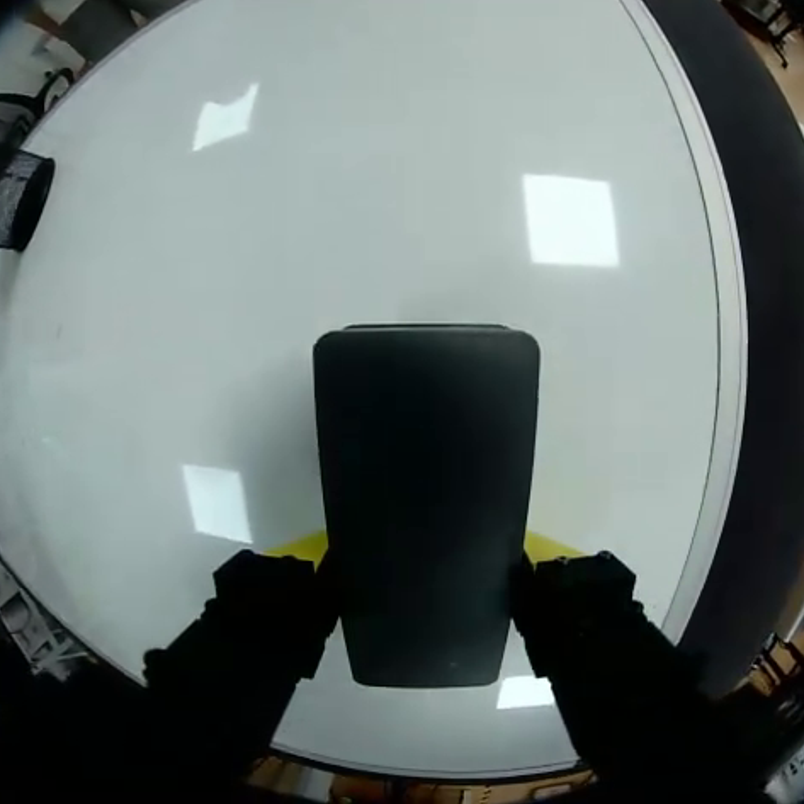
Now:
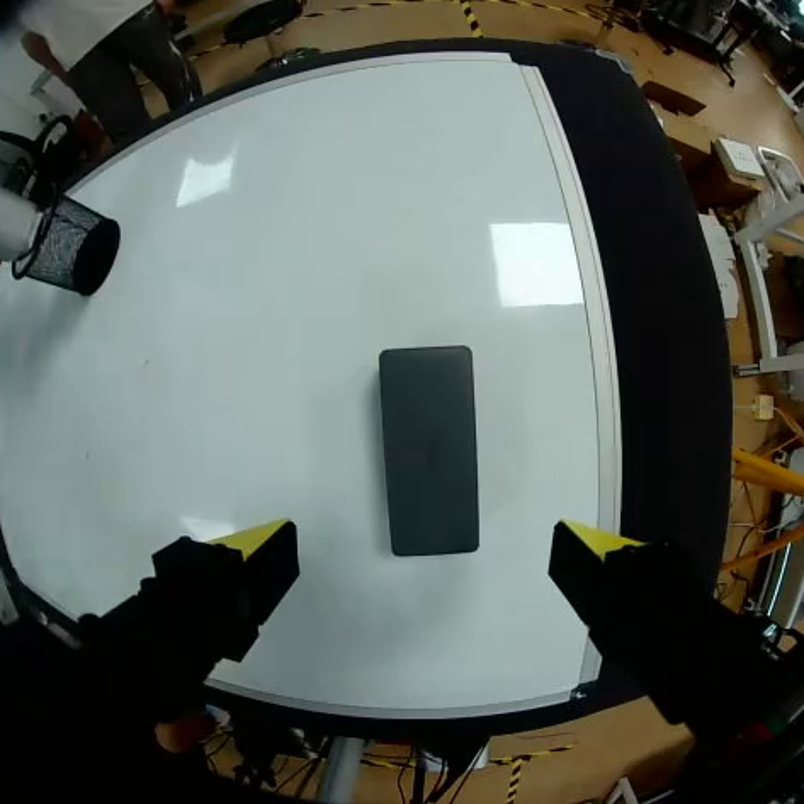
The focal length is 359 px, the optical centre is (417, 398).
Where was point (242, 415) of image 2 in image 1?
[146, 415]
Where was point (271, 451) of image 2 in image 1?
[183, 473]
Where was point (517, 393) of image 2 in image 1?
[599, 414]
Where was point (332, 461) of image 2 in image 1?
[266, 503]
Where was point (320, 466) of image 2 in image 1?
[250, 508]
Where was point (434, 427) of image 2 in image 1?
[434, 510]
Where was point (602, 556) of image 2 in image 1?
on the gripper
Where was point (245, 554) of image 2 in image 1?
on the gripper
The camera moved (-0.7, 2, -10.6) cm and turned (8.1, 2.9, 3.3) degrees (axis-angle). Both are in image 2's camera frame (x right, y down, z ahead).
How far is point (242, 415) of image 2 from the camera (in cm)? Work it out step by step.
Same point in image 1: (146, 415)
Lens distortion: too large to triangulate
Depth: about 22.2 cm
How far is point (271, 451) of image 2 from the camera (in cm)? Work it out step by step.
Same point in image 1: (183, 473)
Lens distortion: too large to triangulate
Depth: about 22.1 cm
